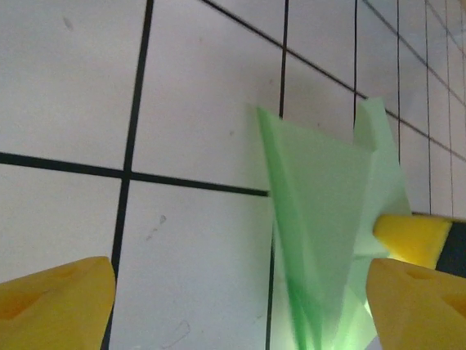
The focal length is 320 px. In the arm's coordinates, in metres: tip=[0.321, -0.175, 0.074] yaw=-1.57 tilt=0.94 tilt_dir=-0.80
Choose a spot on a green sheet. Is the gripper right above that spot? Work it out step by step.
Green sheet: pixel (306, 169)
Going straight down, the gripper lands at: (135, 248)
Gap right in the image: about 0.092 m
Gap up in the image: about 0.038 m
Image right, in the arm's axes = (cos(yaw), sin(yaw)) = (cos(-1.57), sin(-1.57)) = (0.001, -1.000)
Image up, in the arm's axes = (-sin(yaw), cos(yaw)) = (1.000, 0.001)
Move = gap right * image right + gap up * image up = 0.092 * (0.001, -1.000) + 0.038 * (1.000, 0.001) = (0.038, -0.092) m
New position = tip + move = (0.321, -0.175) + (0.038, -0.092) = (0.359, -0.267) m
Distance to move = sqrt(0.038^2 + (-0.092)^2) = 0.100 m
Lined up (within 0.02 m)? 0.100 >= 0.02, so no
